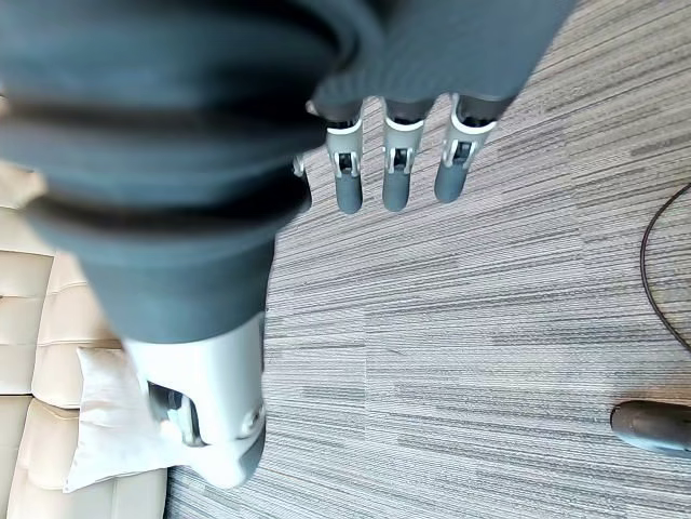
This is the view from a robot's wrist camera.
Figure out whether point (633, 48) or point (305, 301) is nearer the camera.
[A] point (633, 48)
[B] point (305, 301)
A

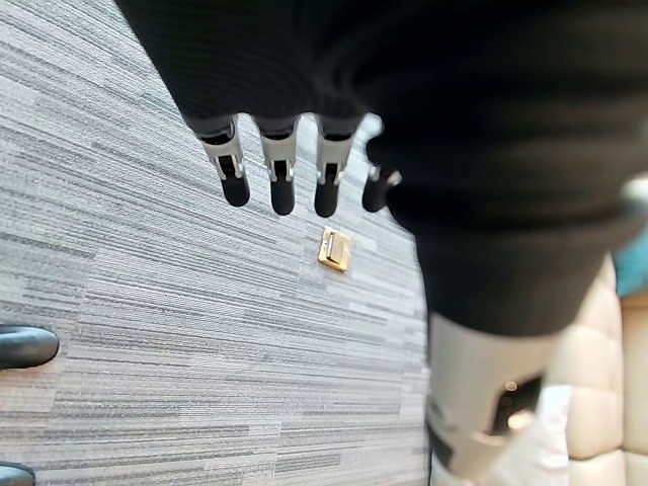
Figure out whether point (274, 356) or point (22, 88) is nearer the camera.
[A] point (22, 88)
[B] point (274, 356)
A

